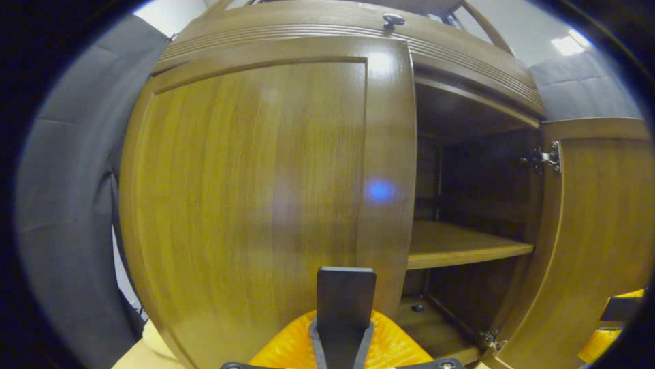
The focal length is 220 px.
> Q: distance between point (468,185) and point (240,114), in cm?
My estimate is 50.9 centimeters.
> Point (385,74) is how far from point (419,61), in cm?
Straight line: 11.0 centimeters.
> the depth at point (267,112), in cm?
About 14.3 centimeters.
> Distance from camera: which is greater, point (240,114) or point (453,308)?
Point (453,308).
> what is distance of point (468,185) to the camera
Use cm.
It's about 44.9 centimeters away.
